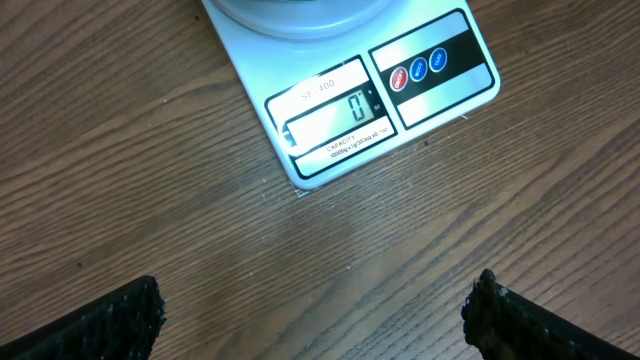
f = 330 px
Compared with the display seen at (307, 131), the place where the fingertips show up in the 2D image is lower.
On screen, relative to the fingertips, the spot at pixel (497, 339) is lower.
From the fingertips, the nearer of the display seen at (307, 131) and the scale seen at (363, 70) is the display.
